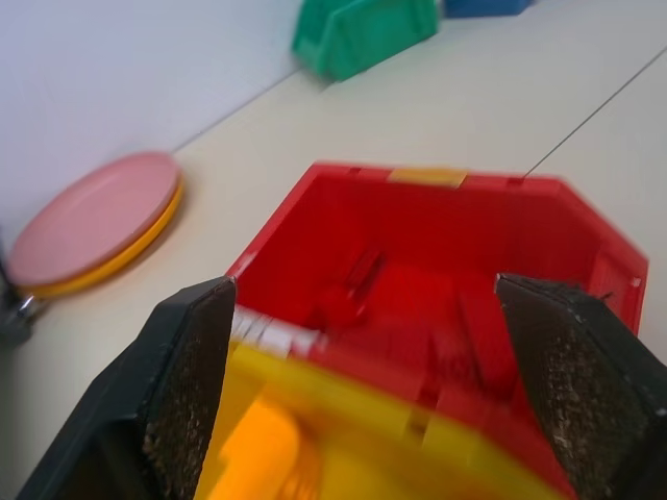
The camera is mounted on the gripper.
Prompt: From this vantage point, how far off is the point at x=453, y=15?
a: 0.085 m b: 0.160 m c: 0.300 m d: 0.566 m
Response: d

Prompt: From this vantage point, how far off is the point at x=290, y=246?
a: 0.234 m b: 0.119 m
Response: a

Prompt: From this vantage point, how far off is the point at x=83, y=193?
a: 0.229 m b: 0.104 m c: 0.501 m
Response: c

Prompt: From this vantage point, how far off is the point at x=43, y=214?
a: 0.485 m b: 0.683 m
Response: a

